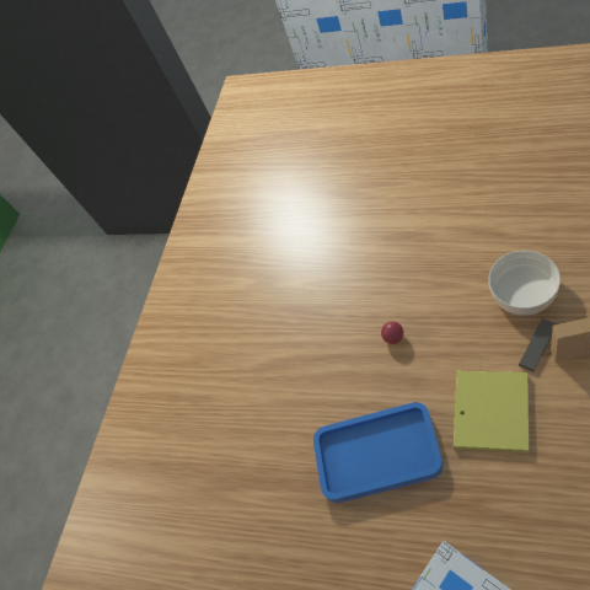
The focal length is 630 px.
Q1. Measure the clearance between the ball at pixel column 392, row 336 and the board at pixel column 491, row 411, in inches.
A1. 3.2 inches.

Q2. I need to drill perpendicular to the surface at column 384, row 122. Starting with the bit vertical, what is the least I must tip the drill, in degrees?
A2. 0 degrees.

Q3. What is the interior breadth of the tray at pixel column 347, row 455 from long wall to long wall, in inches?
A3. 3.0 inches.

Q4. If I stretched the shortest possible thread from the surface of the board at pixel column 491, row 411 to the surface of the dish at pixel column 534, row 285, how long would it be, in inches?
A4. 3.0 inches.

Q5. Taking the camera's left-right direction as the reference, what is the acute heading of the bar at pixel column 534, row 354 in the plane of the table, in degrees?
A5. 55 degrees.

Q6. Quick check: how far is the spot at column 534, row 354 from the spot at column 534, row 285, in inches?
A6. 4.0 inches.

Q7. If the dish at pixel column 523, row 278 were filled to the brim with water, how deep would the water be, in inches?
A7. 1.1 inches.

